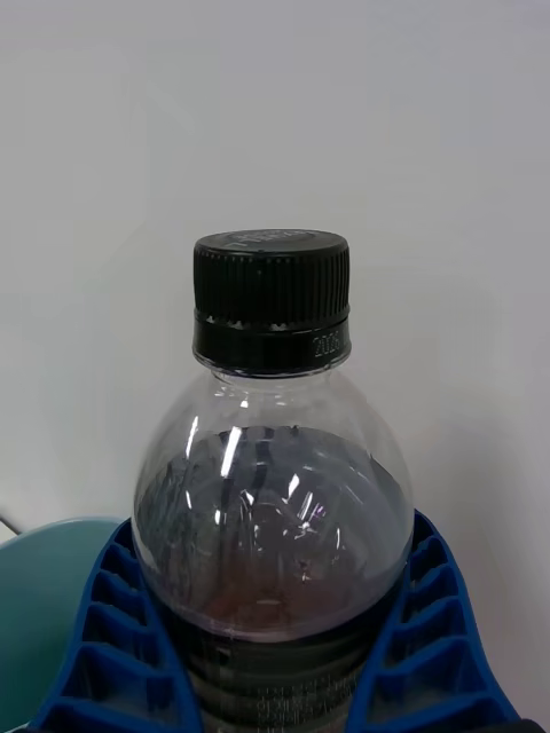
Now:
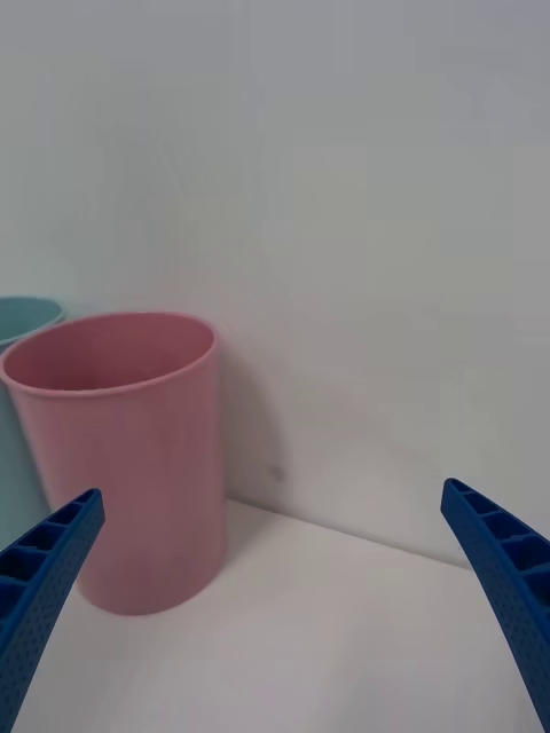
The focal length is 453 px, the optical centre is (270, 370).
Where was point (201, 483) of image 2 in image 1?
out of view
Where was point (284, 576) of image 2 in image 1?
out of view
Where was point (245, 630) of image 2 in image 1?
out of view
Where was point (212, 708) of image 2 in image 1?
out of view
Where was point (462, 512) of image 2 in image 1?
on the gripper
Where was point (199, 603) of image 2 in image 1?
out of view
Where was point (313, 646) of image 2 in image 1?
out of view
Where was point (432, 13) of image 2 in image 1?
out of view
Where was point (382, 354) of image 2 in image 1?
out of view
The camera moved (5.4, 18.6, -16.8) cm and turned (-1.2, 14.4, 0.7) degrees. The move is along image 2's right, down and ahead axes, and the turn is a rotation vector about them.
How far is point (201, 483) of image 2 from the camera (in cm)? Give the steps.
Match in image 1: out of view, so can't triangulate
Estimated depth: about 36.4 cm
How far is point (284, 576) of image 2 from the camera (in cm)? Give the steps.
Match in image 1: out of view, so can't triangulate
Estimated depth: about 42.1 cm
